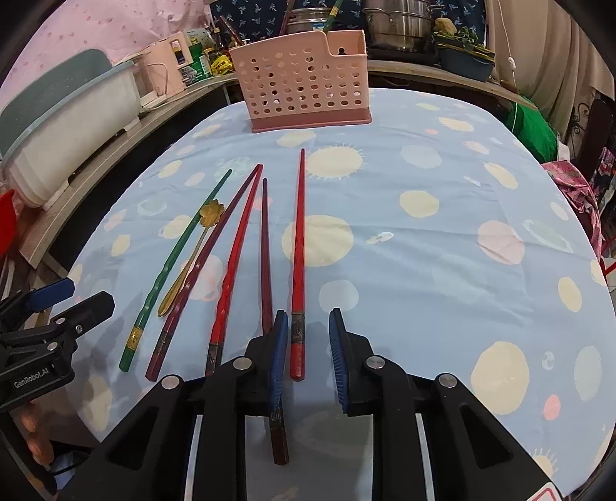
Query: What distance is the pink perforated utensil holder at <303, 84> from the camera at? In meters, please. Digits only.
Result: 0.258
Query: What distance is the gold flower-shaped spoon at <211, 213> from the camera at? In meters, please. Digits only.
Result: 0.205
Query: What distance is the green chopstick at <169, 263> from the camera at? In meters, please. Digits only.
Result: 0.185
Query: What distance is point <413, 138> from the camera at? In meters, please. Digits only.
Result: 0.250
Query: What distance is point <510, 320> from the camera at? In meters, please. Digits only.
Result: 0.110
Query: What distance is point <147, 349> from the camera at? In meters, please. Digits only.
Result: 0.138
